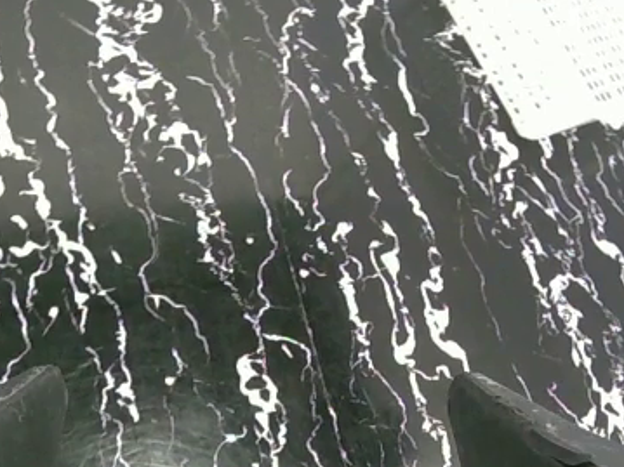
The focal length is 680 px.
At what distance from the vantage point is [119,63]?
533 mm

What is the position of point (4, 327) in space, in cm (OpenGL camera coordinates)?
(-19.9, -6.0, -42.1)

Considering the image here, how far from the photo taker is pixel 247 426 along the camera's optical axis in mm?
461

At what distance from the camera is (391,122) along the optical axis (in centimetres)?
62.2

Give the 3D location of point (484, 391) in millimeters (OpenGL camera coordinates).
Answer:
(33, -31, -132)

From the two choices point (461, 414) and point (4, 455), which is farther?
point (461, 414)

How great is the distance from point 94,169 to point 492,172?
0.36 m

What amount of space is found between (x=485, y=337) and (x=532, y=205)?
0.15 meters

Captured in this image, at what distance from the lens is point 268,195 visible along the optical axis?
21.31 inches

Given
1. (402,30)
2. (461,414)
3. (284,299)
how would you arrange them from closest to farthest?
1. (461,414)
2. (284,299)
3. (402,30)

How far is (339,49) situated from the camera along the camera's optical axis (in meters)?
0.63

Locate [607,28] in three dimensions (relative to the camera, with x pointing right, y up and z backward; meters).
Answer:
(0.324, 0.224, -0.794)

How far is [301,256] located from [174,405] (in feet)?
0.51

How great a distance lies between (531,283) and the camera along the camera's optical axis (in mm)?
616

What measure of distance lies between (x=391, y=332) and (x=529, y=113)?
260 millimetres

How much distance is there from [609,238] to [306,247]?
0.33 metres

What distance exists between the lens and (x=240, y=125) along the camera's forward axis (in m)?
0.56

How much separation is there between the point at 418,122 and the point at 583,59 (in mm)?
240

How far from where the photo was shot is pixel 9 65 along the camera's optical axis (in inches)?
19.50

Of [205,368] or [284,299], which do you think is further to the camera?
[284,299]

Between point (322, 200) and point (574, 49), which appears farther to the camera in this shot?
point (574, 49)

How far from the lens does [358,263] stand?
55.1 centimetres

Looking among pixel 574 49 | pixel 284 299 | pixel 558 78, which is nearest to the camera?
pixel 284 299
